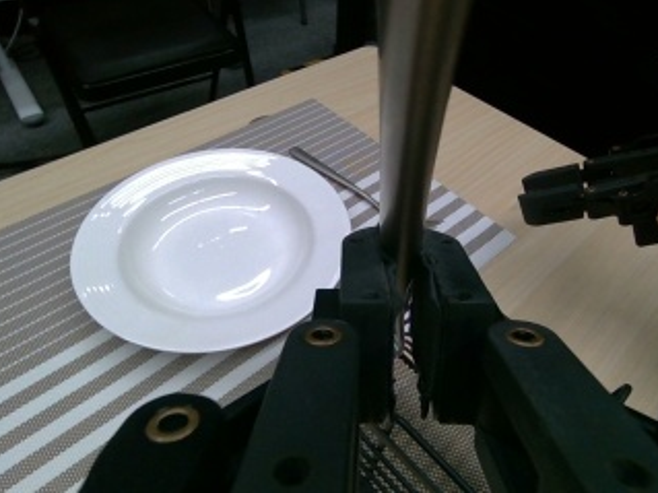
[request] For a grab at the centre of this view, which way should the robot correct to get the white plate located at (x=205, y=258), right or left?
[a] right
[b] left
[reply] b
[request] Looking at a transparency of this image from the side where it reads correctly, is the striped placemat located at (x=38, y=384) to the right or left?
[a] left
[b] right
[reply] a
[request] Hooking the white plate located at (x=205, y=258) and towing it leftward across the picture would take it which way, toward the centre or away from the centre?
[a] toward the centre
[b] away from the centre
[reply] b
